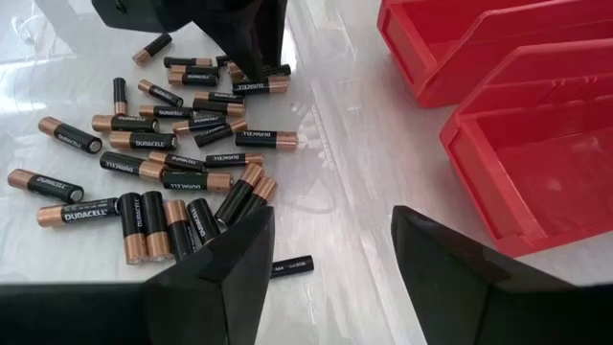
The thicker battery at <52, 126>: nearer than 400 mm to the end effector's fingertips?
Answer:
yes
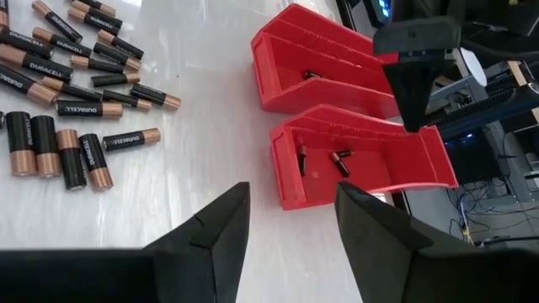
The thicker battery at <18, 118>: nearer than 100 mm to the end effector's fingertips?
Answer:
no
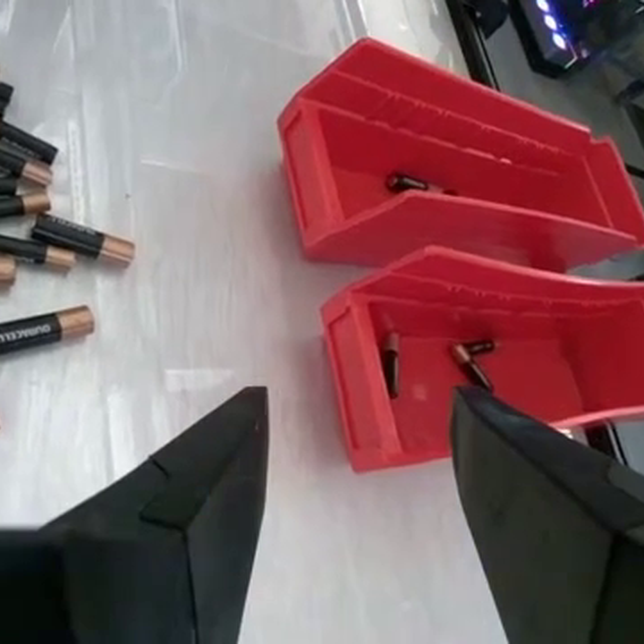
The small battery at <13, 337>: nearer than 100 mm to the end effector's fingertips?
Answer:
no
